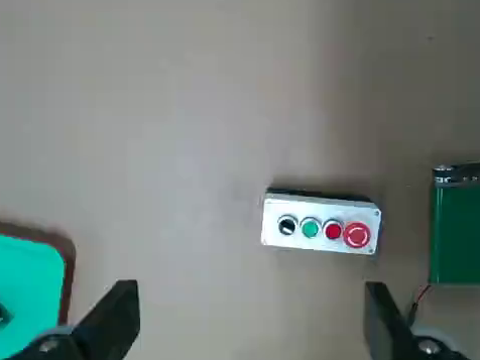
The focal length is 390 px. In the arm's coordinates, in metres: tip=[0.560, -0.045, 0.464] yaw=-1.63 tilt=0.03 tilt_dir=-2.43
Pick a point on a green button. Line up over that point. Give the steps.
Green button: pixel (310, 227)
Going straight down, the gripper lands at: (268, 150)
Error right in the image ≈ 0.059 m
Error up in the image ≈ -0.103 m
Image right, in the arm's axes = (cos(yaw), sin(yaw)) = (cos(-1.63), sin(-1.63)) = (-0.059, -0.998)
Image up, in the arm's axes = (-sin(yaw), cos(yaw)) = (0.998, -0.059)
Move = error right × image right + error up × image up = 0.059 × (-0.059, -0.998) + (-0.103) × (0.998, -0.059) = (-0.106, -0.053) m
Target = tip + move = (0.560, -0.045) + (-0.106, -0.053) = (0.454, -0.098) m
Length of the move = √((-0.106)² + (-0.053)²) = 0.119 m
Already lined up (within 0.02 m)? 0.119 ≥ 0.02, so no
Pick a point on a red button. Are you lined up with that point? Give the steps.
Red button: pixel (357, 232)
Going straight down, the gripper lands at: (268, 150)
Error right in the image ≈ 0.125 m
Error up in the image ≈ -0.108 m
Image right, in the arm's axes = (cos(yaw), sin(yaw)) = (cos(-1.63), sin(-1.63)) = (-0.059, -0.998)
Image up, in the arm's axes = (-sin(yaw), cos(yaw)) = (0.998, -0.059)
Move = error right × image right + error up × image up = 0.125 × (-0.059, -0.998) + (-0.108) × (0.998, -0.059) = (-0.115, -0.118) m
Target = tip + move = (0.560, -0.045) + (-0.115, -0.118) = (0.445, -0.163) m
Length of the move = √((-0.115)² + (-0.118)²) = 0.165 m
Lined up (within 0.02 m)? 0.165 ≥ 0.02, so no
